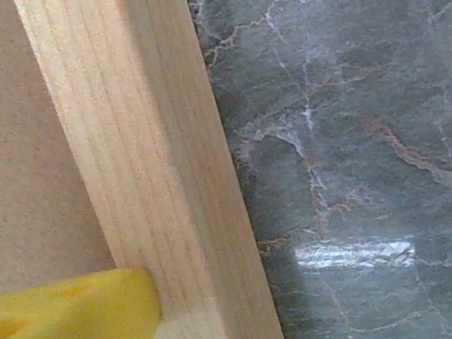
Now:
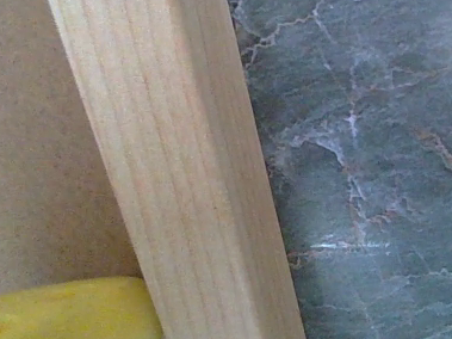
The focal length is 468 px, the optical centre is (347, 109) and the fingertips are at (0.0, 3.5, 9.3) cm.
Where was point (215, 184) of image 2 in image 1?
[168, 169]
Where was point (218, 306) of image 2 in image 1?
[179, 282]
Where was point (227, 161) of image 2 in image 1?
[181, 150]
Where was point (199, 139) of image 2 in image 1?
[151, 129]
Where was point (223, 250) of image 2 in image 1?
[179, 229]
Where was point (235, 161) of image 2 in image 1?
[192, 151]
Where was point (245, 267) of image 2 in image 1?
[200, 246]
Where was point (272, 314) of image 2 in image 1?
[235, 296]
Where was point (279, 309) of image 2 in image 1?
[245, 293]
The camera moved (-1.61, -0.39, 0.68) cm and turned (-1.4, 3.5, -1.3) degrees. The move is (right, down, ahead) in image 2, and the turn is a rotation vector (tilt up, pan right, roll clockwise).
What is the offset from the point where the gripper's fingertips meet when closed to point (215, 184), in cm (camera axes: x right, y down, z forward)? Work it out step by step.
Match in image 1: (168, 169)
Lens distortion: small
With the camera's turn undone = (168, 169) rotated by (1.4, -3.5, 1.3) degrees = (134, 154)
Parallax in x = 134 − 215 = -81 px
Pixels from centre = 134 − 347 = -213 px
Depth = (focal length × move right − pixels from centre × move ahead) ÷ parallax = (468 × (-1.61) − (-213) × 0.68) ÷ (-81) = (-753.48 − (-144.84)) ÷ (-81) = -608.64 ÷ (-81) = 7.5 cm
Right of the camera = (x − centre x) × depth ÷ focal length = (215 − 347) × 7.5 ÷ 468 = -2.1 cm
Down from the camera = (y − centre y) × depth ÷ focal length = (184 − 109) × 7.5 ÷ 468 = 1.2 cm
Offset = (right, down, depth) − fingertips = (-2.1, 1.2, 7.5) − (0.0, 3.5, 9.3) = (-2.1, -2.3, -1.8) cm
Between the fingers? no
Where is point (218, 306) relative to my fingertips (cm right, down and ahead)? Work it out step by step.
Match in image 1: (179, 282)
Lens distortion: small
With the camera's turn undone = (179, 282) rotated by (1.4, -3.5, 1.3) degrees = (144, 269)
Parallax in x = 144 − 218 = -74 px
Pixels from centre = 144 − 347 = -203 px
Depth = (focal length × move right − pixels from centre × move ahead) ÷ parallax = (468 × (-1.61) − (-203) × 0.68) ÷ (-74) = (-753.48 − (-138.04)) ÷ (-74) = -615.44 ÷ (-74) = 8.3 cm
Right of the camera = (x − centre x) × depth ÷ focal length = (218 − 347) × 8.3 ÷ 468 = -2.3 cm
Down from the camera = (y − centre y) × depth ÷ focal length = (306 − 109) × 8.3 ÷ 468 = 3.5 cm
Offset = (right, down, depth) − fingertips = (-2.3, 3.5, 8.3) − (0.0, 3.5, 9.3) = (-2.3, 0.0, -1.0) cm
Between the fingers? maybe
